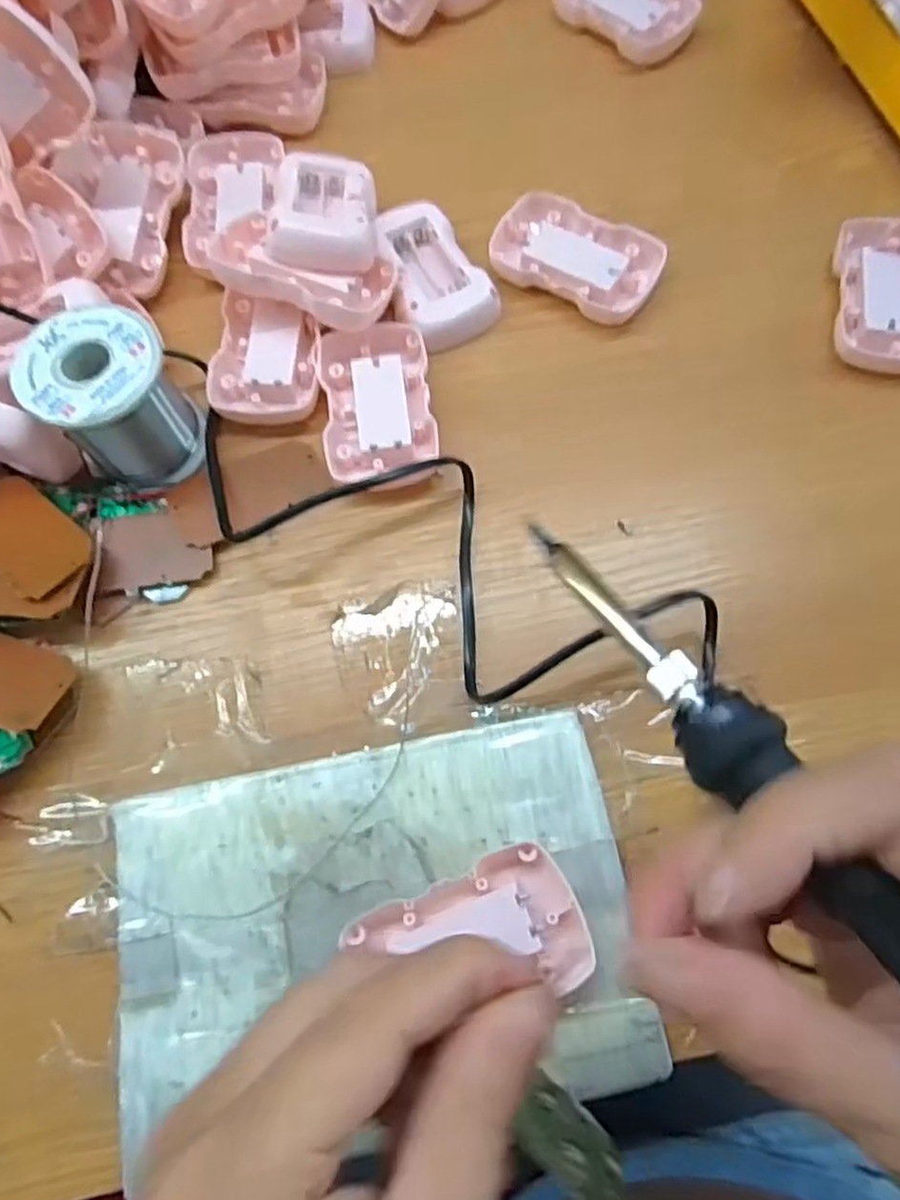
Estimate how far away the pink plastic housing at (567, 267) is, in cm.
38.7
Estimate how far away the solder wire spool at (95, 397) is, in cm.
33.3
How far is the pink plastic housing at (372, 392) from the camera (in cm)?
35.8
